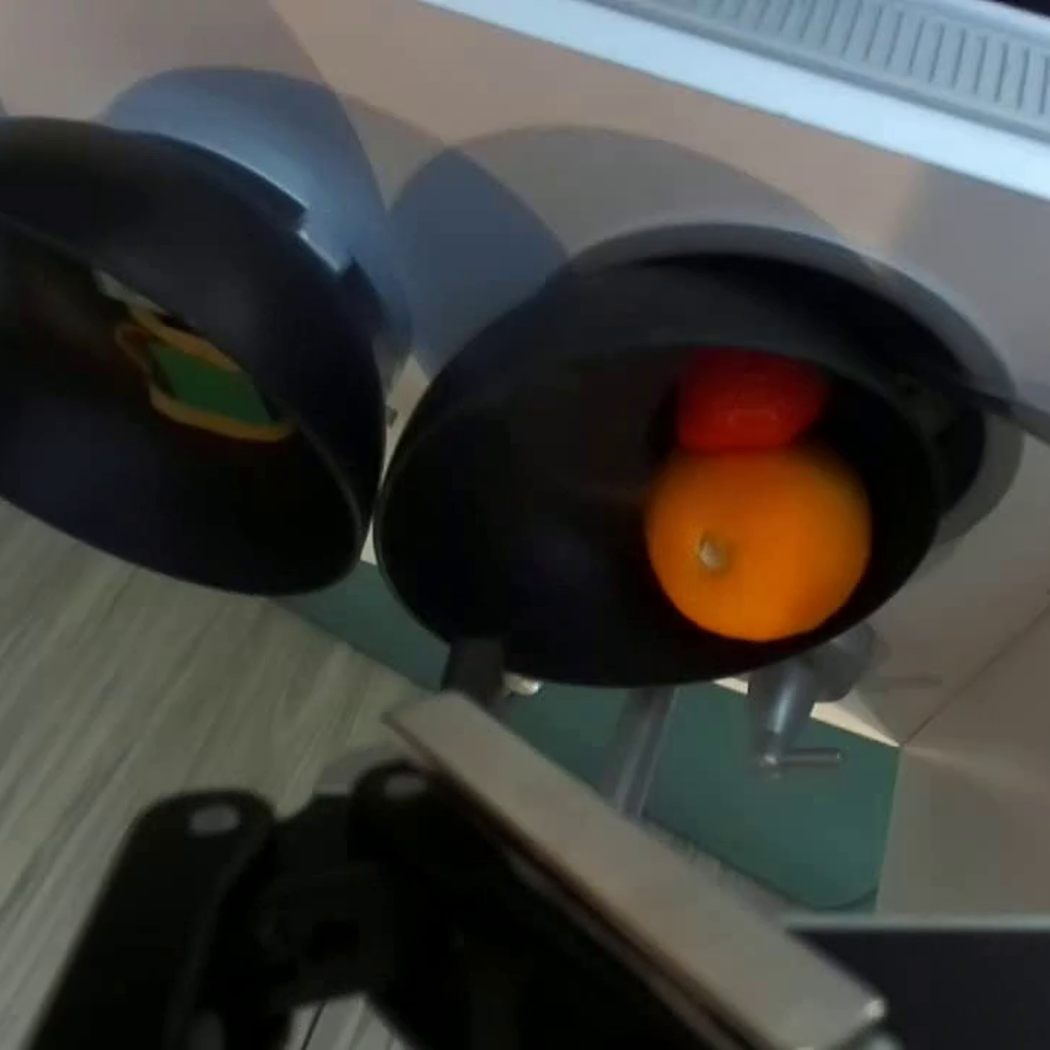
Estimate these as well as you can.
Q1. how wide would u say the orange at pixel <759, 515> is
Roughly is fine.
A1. Roughly 7 cm.

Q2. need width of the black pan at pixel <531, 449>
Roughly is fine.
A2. Roughly 16 cm.

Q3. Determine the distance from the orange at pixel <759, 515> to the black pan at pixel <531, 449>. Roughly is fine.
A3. Roughly 8 cm.

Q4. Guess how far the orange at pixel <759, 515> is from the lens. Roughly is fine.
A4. Roughly 33 cm.

